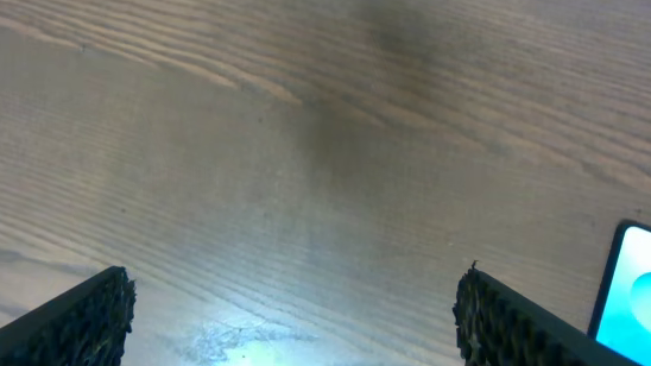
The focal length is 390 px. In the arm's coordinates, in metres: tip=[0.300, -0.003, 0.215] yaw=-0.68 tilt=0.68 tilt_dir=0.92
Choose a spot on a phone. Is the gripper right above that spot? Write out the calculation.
Phone: pixel (639, 297)
Spot straight below the gripper: (301, 256)
Gap right in the picture ~ 0.256 m
Gap up in the picture ~ -0.029 m
Picture right, in the arm's axes = (cos(yaw), sin(yaw)) = (cos(-0.68), sin(-0.68)) = (0.778, -0.629)
Picture up, in the arm's axes = (-sin(yaw), cos(yaw)) = (0.629, 0.778)
Move = gap right * picture right + gap up * picture up = 0.256 * (0.778, -0.629) + (-0.029) * (0.629, 0.778) = (0.181, -0.184) m
Goal = tip + move = (0.300, -0.003) + (0.181, -0.184) = (0.481, -0.187) m
Length of the move = sqrt(0.181**2 + (-0.184)**2) = 0.258 m
Lined up (within 0.02 m)? 0.258 >= 0.02, so no
